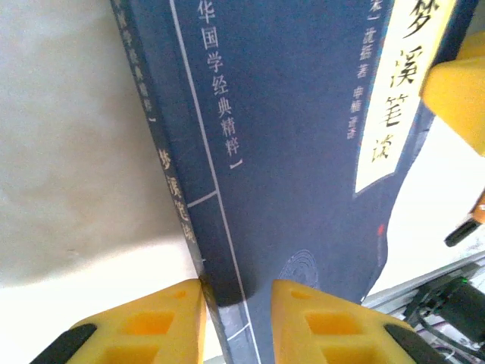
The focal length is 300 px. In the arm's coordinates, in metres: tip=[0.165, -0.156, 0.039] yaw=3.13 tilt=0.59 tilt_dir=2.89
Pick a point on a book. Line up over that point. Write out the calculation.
Book: pixel (288, 152)
Where the gripper would land: (232, 284)
Offset right in the picture ≈ 0.028 m
Offset up in the picture ≈ 0.035 m
Picture right, in the arm's axes = (cos(yaw), sin(yaw)) = (cos(3.13), sin(3.13)) = (-1.000, 0.012)
Picture up, in the arm's axes = (-sin(yaw), cos(yaw)) = (-0.012, -1.000)
Move = offset right · picture right + offset up · picture up = 0.028 · (-1.000, 0.012) + 0.035 · (-0.012, -1.000) = (-0.028, -0.035) m
Target = tip + move = (0.165, -0.156) + (-0.028, -0.035) = (0.137, -0.191) m
Distance to move = √((-0.028)² + (-0.035)²) = 0.045 m
Lined up before moving (within 0.02 m)? 0.045 ≥ 0.02, so no
